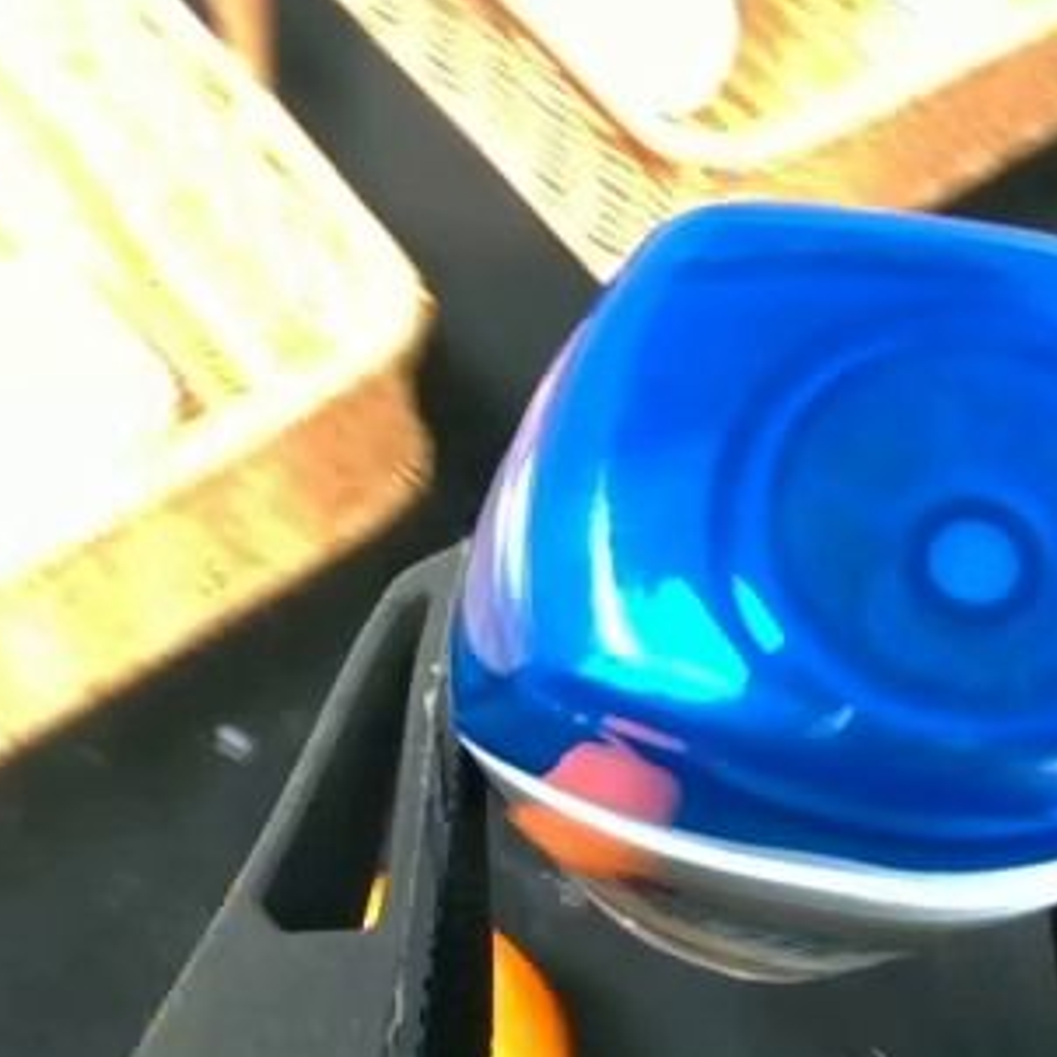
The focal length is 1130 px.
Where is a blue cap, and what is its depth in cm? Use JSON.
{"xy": [925, 558], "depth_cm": 6.3}
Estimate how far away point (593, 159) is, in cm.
33.1
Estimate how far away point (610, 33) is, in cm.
36.5
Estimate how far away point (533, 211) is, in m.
0.38
